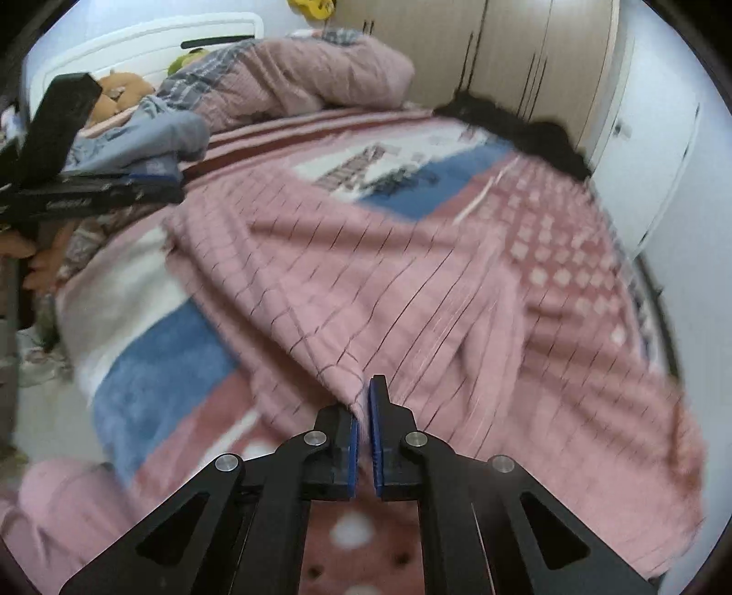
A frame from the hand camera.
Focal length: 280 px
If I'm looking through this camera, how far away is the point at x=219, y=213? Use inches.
Depth: 8.2 inches.
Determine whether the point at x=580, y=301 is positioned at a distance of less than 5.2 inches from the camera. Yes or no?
No
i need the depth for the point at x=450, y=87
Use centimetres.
Close to 142.3 centimetres.
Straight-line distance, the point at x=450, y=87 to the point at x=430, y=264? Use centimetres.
I'd say 205.9 centimetres.
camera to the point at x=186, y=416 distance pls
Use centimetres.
Estimated at 13.4 centimetres.
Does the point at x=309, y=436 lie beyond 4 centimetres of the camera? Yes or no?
Yes
